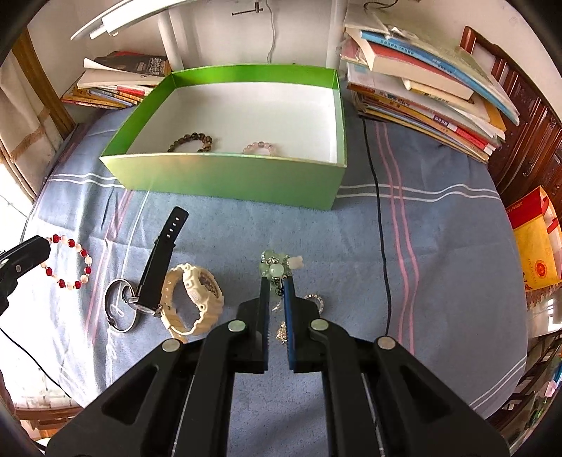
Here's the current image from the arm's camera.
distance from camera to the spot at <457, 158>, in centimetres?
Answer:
It's roughly 25.9 cm from the lens.
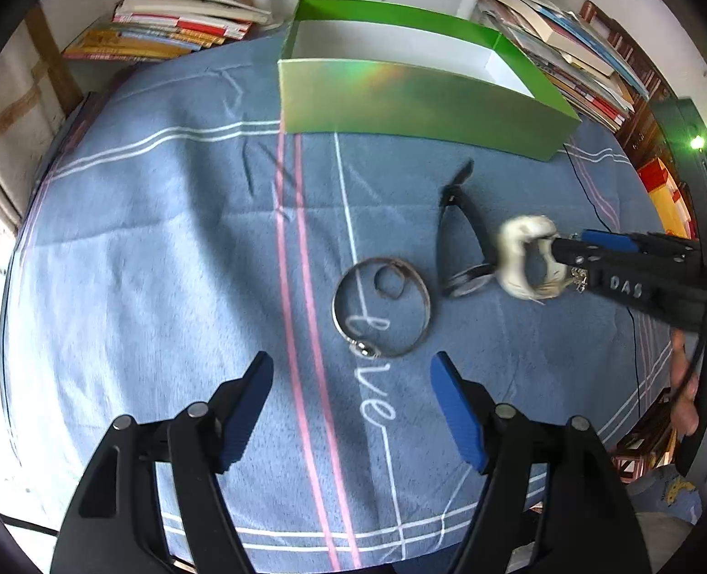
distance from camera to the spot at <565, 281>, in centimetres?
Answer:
It's roughly 17.8 cm from the lens.
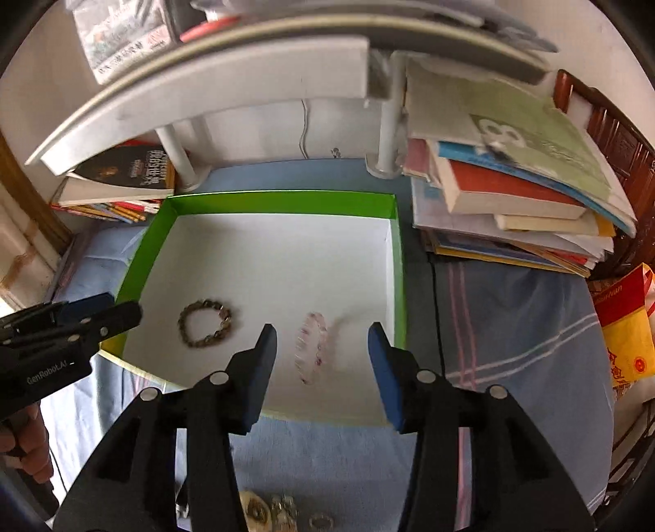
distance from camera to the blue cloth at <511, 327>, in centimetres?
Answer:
It's roughly 21.6 cm from the lens.
